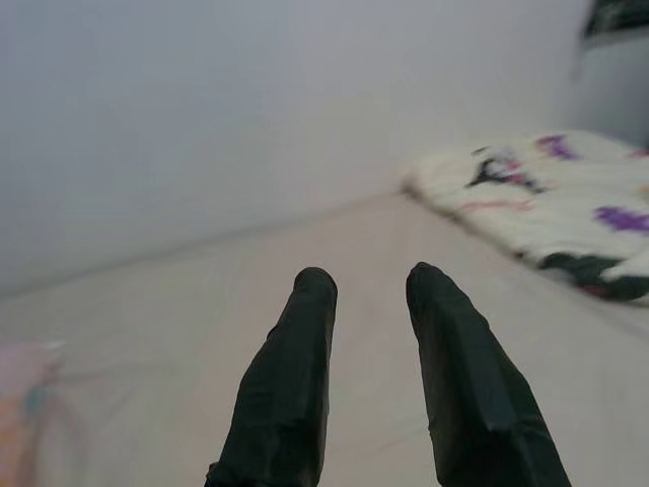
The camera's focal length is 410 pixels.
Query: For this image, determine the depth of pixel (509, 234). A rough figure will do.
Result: 82 centimetres
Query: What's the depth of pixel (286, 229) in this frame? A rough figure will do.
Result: 94 centimetres
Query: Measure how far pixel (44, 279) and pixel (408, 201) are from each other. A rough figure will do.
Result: 81 centimetres
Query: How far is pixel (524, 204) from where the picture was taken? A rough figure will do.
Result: 90 centimetres
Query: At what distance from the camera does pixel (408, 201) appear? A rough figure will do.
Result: 103 centimetres
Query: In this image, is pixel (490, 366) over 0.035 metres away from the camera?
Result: yep
